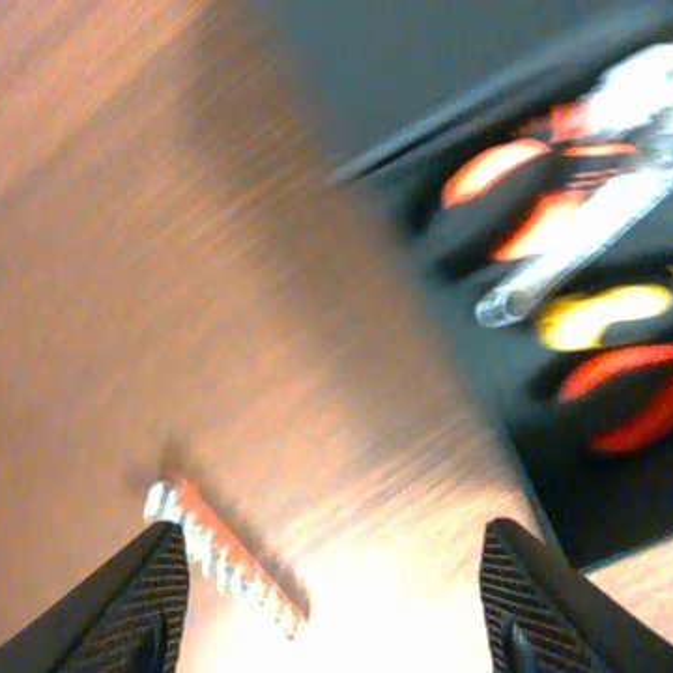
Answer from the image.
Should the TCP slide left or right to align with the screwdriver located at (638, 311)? right
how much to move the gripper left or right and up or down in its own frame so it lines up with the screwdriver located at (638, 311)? right 134 mm and down 36 mm
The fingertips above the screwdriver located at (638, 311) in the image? no
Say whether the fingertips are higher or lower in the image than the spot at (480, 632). higher
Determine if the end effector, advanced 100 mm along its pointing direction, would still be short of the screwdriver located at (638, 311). yes
